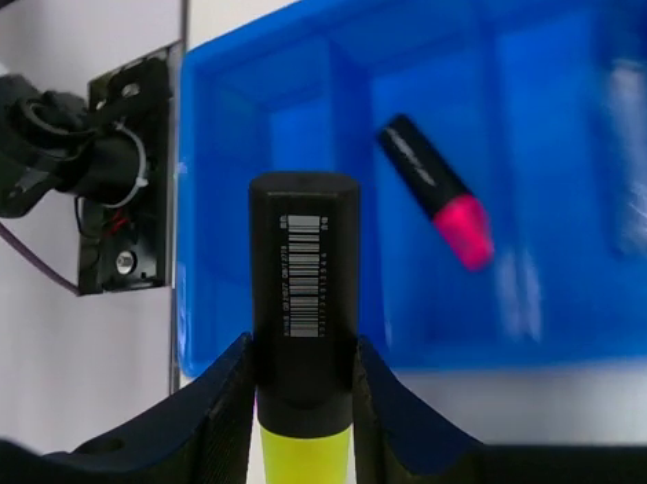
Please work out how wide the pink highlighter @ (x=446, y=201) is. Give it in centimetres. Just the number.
2.6

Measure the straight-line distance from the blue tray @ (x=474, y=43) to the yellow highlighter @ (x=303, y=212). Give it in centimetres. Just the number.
24.4

